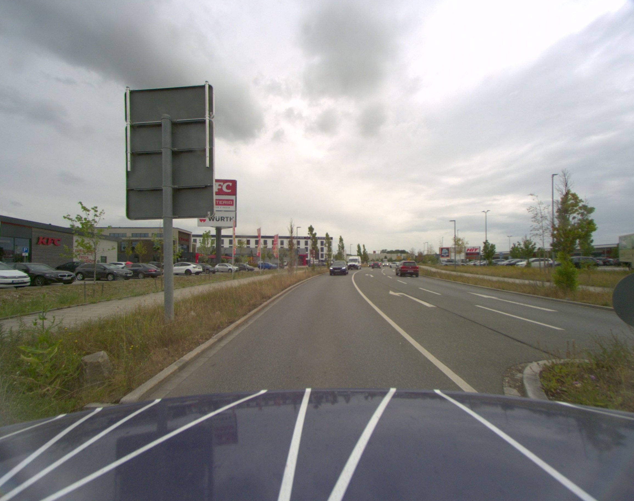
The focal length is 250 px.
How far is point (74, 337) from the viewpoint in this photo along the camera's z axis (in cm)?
468

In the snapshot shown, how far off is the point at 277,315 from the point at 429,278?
2078cm

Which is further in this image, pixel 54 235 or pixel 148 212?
pixel 54 235

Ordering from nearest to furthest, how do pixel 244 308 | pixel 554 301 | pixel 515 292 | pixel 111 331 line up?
pixel 111 331 → pixel 244 308 → pixel 554 301 → pixel 515 292

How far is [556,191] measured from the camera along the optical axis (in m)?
11.7

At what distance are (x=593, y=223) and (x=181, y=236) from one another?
67465 mm

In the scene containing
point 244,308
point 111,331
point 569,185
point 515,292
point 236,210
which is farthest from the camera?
point 236,210

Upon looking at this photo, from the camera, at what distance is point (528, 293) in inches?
478

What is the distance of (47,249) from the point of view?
3154cm

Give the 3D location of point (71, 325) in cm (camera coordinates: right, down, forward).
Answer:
(-618, 189, 600)

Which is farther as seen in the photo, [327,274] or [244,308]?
[327,274]

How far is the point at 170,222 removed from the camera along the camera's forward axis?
254 inches

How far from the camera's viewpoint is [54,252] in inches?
1274

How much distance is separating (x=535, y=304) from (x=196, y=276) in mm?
29582

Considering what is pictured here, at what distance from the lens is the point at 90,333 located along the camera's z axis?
4760mm

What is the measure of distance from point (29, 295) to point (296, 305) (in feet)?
48.6

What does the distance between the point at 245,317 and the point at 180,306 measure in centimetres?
302

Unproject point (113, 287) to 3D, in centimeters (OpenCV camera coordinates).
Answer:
(-1472, 267, 1749)

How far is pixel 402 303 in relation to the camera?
9477mm

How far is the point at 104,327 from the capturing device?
521 cm

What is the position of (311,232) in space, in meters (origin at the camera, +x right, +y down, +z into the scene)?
(-0.80, -2.27, 32.91)

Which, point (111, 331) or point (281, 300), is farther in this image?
point (281, 300)

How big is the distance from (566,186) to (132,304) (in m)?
18.6
